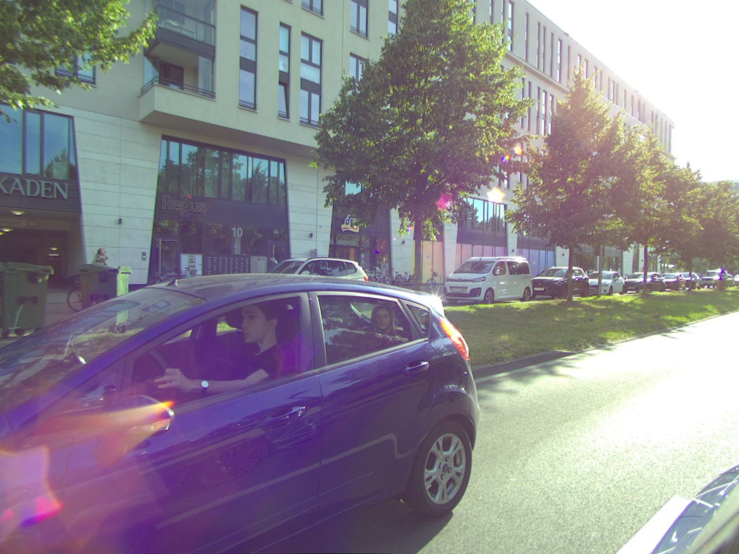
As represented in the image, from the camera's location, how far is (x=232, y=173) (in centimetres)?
2288

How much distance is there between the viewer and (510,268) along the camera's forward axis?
19.8 metres

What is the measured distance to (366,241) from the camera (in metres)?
30.4

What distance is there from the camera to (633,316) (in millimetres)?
15672

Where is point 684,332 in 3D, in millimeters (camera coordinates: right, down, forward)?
(8342, 1423, 12807)

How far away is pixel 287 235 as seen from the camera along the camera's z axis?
996 inches

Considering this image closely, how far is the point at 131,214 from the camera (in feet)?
63.5

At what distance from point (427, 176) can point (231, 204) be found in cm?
1379

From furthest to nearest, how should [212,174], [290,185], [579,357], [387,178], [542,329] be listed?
[290,185] > [212,174] > [542,329] > [387,178] > [579,357]

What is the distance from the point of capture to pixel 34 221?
21.1 m

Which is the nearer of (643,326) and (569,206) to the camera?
(643,326)

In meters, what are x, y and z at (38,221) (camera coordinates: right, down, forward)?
(-16.12, -2.59, 21.26)

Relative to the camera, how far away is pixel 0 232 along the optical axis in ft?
79.1

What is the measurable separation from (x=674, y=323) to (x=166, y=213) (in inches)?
786

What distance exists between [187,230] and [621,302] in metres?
19.7

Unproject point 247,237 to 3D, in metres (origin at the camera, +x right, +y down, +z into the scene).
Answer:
(-8.00, -2.45, 29.44)

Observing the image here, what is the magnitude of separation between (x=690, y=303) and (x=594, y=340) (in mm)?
14897

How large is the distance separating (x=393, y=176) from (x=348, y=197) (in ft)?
4.59

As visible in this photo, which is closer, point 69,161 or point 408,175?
point 408,175

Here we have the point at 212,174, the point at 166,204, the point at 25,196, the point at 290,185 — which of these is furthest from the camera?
the point at 290,185

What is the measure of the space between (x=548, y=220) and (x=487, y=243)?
21.1m

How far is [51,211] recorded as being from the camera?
18.1 meters

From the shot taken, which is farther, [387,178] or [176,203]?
[176,203]
